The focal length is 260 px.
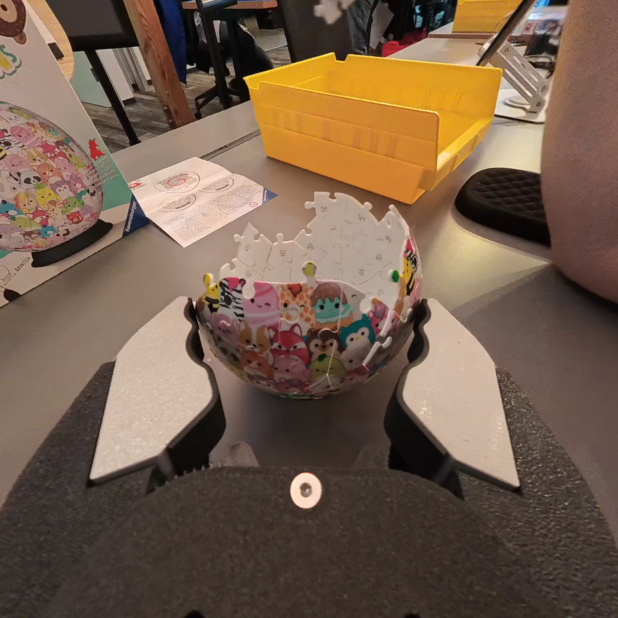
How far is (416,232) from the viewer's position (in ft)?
0.984

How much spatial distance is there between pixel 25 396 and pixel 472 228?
0.442 meters

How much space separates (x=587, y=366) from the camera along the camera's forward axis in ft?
0.631

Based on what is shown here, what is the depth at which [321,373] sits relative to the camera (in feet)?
0.359

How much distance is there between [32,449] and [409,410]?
0.786 ft

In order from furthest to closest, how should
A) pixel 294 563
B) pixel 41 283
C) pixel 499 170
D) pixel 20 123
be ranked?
1. pixel 499 170
2. pixel 41 283
3. pixel 20 123
4. pixel 294 563

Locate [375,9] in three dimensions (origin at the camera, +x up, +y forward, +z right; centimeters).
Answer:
(415.8, 360.0, 91.8)

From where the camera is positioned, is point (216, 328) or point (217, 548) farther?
point (216, 328)

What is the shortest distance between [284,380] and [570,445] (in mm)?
188

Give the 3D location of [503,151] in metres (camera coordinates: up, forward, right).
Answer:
(0.257, 0.424, 0.317)

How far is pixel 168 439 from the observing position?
0.061 m

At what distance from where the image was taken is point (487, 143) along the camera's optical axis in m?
0.447

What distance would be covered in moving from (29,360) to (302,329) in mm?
252

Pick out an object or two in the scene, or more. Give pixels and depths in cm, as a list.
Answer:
- folded instruction sheet (200,197): 35.8 cm
- puzzle box (50,167): 23.4 cm
- puzzle ball (307,334): 10.0 cm
- grey table (83,334): 22.5 cm

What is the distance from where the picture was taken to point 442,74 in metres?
0.381

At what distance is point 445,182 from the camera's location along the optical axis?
1.212 ft

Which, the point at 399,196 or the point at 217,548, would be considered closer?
the point at 217,548

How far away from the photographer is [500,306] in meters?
0.229
